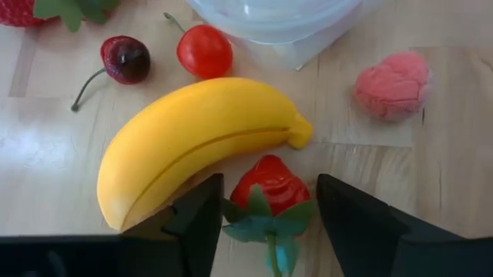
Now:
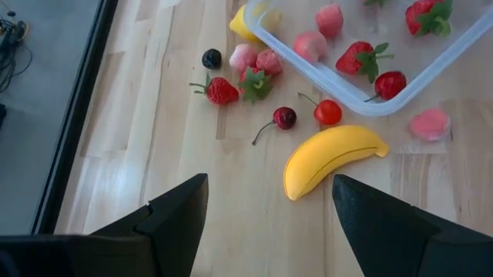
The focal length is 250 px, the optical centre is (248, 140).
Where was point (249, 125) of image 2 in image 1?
[73, 71]
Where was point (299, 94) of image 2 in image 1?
[166, 16]
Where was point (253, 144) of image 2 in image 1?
[75, 109]
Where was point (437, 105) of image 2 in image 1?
[406, 53]
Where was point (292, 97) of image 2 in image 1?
[155, 23]
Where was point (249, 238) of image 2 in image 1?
out of view
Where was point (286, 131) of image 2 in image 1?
[135, 87]
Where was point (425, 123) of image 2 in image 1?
[385, 84]
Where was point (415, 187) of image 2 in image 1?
hidden
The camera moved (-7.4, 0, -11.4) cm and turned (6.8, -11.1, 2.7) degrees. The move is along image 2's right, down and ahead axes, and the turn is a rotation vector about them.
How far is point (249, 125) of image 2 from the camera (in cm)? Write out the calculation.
Same point in image 1: (73, 71)
Lens distortion: small
Corrected for the turn = (73, 71) rotated by (-6.8, 11.1, -2.7) degrees = (138, 114)
Parallax in x = 138 - 249 = -111 px
Pixels from centre = 138 - 248 = -110 px
Depth = (focal length * move right - pixels from centre * move ahead) / parallax = (250 * (-7.4) - (-110) * (-11.4)) / (-111) = (-1850 - 1254) / (-111) = -3104 / (-111) = 28.0 cm
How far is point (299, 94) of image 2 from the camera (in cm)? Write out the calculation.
Same point in image 1: (166, 16)
Lens distortion: small
Corrected for the turn = (166, 16) rotated by (-6.8, 11.1, -2.7) degrees = (215, 58)
Parallax in x = 215 - 299 = -84 px
Pixels from centre = 215 - 248 = -33 px
Depth = (focal length * move right - pixels from centre * move ahead) / parallax = (250 * (-7.4) - (-33) * (-11.4)) / (-84) = (-1850 - 376.2) / (-84) = -2226.2 / (-84) = 26.5 cm
